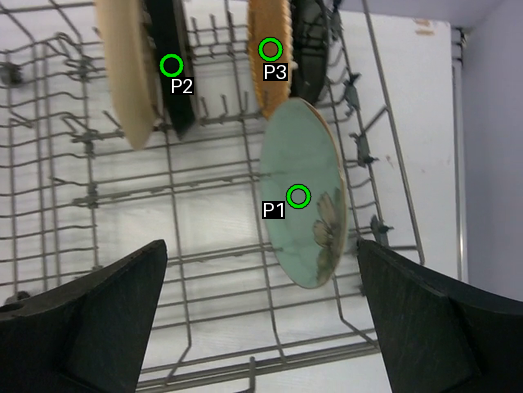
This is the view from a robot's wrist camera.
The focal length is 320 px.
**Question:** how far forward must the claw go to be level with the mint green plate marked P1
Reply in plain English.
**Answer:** The approach-axis offset between the TCP and the mint green plate marked P1 is 159 mm.

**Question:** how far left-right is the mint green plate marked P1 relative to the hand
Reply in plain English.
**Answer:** For the fingers to line up with the mint green plate marked P1, the hand should shift 40 mm right.

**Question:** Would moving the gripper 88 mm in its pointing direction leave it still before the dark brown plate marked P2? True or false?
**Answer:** true

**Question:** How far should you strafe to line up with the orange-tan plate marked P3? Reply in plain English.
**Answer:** The lateral shift required before the jaws line up with the orange-tan plate marked P3 is 10 mm right.

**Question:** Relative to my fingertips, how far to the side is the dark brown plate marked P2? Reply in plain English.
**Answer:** To line the gripper up with the dark brown plate marked P2, it needs to move 81 mm left.

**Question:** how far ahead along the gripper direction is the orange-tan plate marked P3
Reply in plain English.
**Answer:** Along the tool axis, the orange-tan plate marked P3 sits beyond the tool tip by 292 mm.

